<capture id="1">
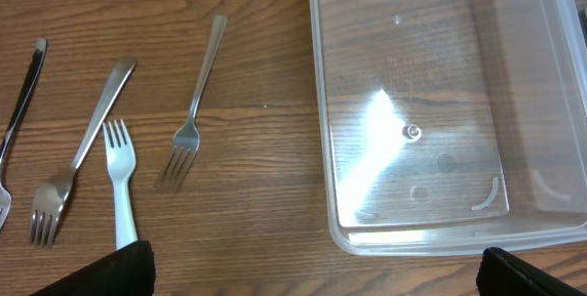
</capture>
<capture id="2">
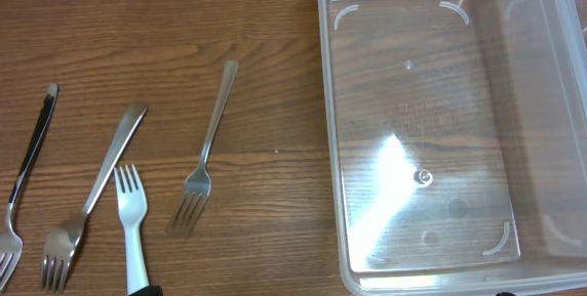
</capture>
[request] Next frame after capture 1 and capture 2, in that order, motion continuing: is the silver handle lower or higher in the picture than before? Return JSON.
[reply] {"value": "lower"}
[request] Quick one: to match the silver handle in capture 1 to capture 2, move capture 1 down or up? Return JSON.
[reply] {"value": "down"}
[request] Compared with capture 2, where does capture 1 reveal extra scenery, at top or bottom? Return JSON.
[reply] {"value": "bottom"}
